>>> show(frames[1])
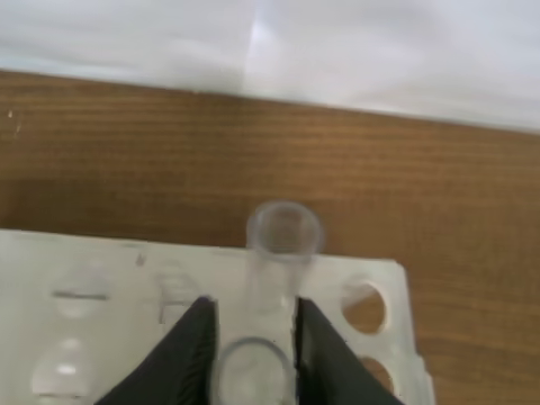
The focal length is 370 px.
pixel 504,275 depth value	24 centimetres.
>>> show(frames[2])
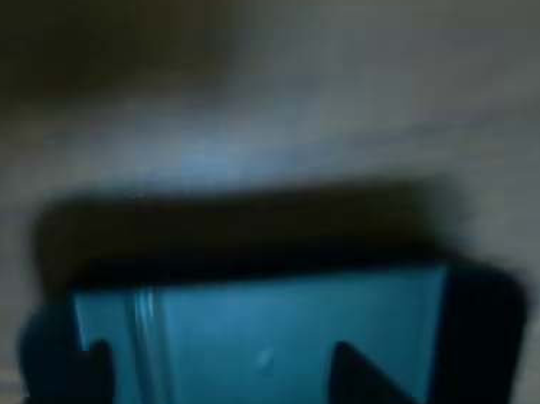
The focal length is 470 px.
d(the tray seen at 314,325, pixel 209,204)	8 centimetres.
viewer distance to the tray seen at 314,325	22 centimetres.
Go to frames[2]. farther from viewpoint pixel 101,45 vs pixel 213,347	Pixel 213,347.
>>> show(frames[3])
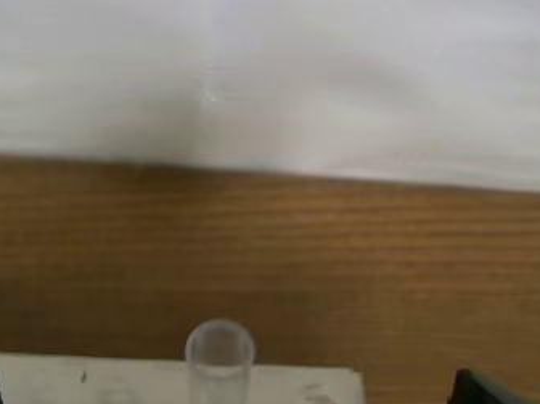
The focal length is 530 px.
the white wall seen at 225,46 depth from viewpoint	25 centimetres.
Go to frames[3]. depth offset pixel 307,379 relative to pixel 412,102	-12 centimetres.
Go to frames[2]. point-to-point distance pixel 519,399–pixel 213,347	17 centimetres.
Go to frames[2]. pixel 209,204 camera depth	19 centimetres.
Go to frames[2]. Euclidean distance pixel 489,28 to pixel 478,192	7 centimetres.
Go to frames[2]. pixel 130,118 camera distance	18 centimetres.
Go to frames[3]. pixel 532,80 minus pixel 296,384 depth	11 centimetres.
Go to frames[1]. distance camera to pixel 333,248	23 centimetres.
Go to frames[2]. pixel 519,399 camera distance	26 centimetres.
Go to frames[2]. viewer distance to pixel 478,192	22 centimetres.
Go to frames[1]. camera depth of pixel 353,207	24 centimetres.
